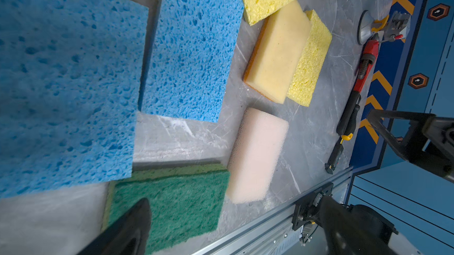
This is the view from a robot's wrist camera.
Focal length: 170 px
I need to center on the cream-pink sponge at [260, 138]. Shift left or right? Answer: right
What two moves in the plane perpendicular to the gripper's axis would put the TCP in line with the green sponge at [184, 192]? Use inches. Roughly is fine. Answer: 2 inches to the left, then 2 inches down
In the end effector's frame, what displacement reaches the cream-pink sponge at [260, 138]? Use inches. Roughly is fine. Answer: 1 inch to the right, then 2 inches down, then 5 inches forward
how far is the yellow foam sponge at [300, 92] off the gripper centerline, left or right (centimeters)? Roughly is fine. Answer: 11 centimeters to the right
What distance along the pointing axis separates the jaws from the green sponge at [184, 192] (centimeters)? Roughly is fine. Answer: about 6 centimeters
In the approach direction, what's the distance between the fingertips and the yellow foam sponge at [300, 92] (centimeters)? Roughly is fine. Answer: about 20 centimeters
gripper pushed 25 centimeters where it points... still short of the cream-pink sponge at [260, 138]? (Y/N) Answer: N
